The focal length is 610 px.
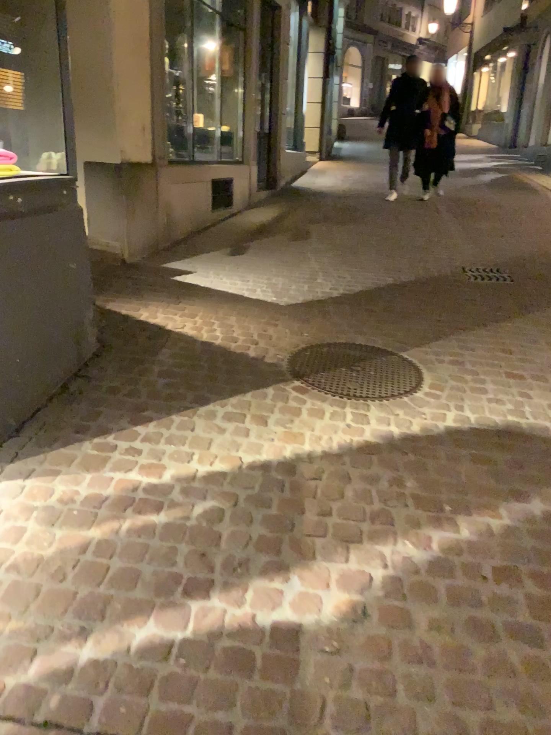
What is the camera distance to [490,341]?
3.59 m

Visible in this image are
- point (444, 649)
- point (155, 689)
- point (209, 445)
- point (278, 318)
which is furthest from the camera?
point (278, 318)

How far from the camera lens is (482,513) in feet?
6.92

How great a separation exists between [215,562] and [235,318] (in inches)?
81.8

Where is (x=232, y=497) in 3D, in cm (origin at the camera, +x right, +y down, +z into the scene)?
(-15, 48, 214)

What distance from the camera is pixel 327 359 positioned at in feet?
10.7

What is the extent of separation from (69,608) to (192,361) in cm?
162

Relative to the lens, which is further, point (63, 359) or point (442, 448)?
point (63, 359)

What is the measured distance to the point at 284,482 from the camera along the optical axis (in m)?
2.23

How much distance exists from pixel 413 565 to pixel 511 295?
10.1 ft

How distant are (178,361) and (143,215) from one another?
2.24 m

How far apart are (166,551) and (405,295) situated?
2.97 m

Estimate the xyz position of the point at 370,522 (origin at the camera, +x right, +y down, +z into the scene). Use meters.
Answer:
(0.32, 0.55, 2.04)

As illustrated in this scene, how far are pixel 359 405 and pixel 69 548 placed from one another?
1.43m

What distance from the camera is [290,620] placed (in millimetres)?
1635

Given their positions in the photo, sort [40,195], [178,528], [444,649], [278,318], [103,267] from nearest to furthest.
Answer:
[444,649]
[178,528]
[40,195]
[278,318]
[103,267]

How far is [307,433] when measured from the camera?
8.36 ft

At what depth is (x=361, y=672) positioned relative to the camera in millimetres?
1505

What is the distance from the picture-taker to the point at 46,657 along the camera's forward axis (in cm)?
150

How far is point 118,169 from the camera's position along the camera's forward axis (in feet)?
15.5

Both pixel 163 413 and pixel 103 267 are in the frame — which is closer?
pixel 163 413

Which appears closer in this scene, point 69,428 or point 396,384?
point 69,428

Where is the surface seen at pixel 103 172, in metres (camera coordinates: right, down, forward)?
(-1.32, -1.45, 4.71)
